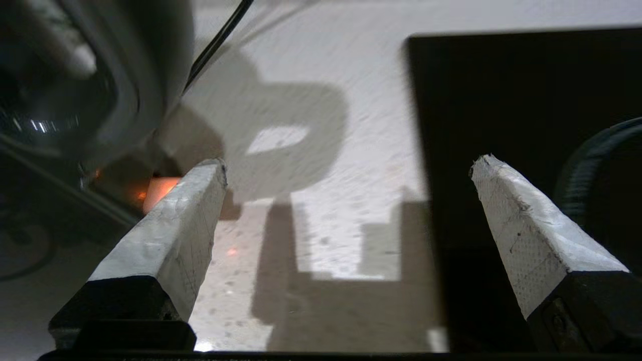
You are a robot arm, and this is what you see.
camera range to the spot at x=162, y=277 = 0.080m
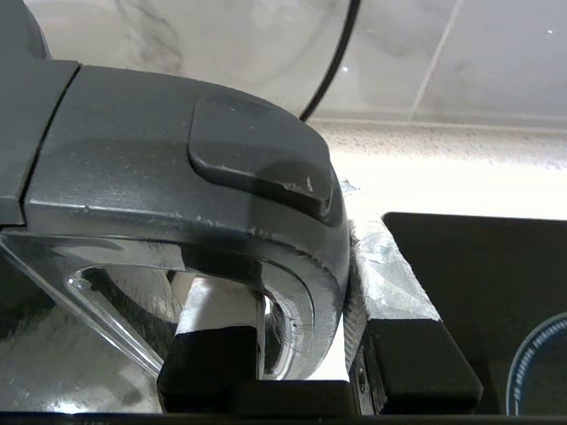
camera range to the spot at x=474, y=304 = 0.308m
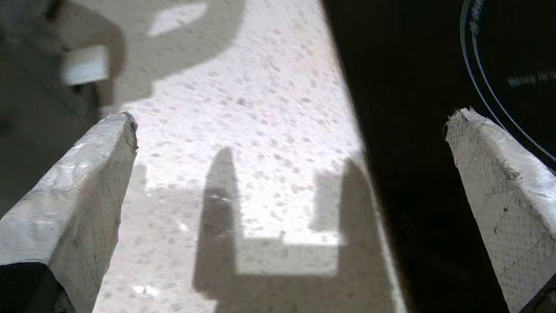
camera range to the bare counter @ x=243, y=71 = 0.245m
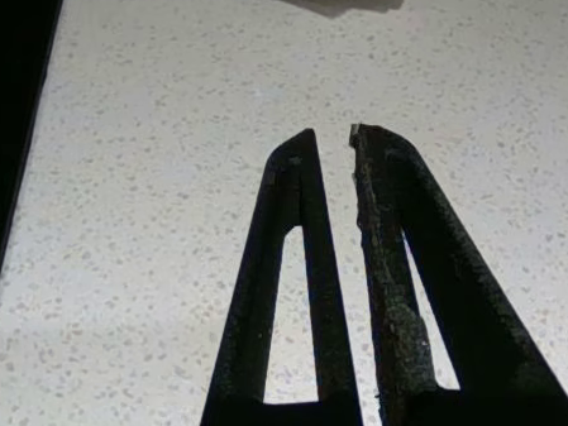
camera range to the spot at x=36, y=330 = 0.341m
